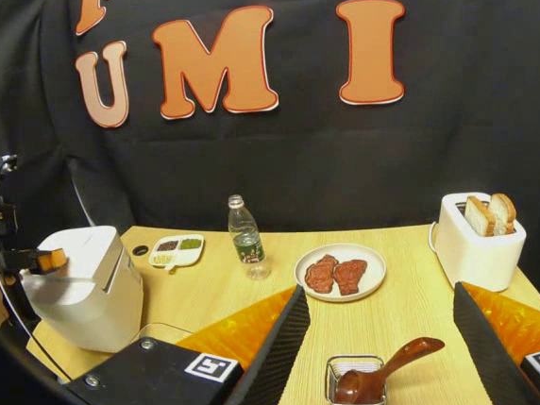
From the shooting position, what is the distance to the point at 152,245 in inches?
36.26

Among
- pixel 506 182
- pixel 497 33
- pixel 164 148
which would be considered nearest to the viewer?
pixel 497 33

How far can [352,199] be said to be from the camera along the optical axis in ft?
2.666

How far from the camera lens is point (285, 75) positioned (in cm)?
68.6

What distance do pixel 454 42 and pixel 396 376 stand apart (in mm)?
809

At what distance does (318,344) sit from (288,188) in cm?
49.3

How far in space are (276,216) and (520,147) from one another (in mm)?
748

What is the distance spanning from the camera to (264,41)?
65.1 centimetres

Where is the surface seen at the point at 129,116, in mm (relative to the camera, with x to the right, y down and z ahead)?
(-469, -272, 859)

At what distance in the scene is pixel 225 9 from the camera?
2.069 ft

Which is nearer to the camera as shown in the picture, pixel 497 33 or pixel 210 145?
pixel 497 33

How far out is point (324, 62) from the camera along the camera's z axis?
0.646 metres

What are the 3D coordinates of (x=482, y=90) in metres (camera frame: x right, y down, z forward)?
(0.517, -0.314, 0.564)

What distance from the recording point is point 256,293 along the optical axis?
2.106ft

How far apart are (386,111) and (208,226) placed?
673mm

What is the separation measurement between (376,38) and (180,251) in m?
0.817

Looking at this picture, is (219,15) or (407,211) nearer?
(219,15)

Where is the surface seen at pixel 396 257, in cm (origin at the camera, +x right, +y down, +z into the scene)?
(28.3, 15.2, 64.8)

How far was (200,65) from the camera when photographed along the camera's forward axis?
715mm

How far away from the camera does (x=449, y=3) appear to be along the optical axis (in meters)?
0.478

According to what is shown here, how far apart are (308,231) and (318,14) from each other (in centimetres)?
67.6

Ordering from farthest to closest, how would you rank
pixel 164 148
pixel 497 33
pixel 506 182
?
pixel 164 148 → pixel 506 182 → pixel 497 33

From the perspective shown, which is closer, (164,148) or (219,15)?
(219,15)
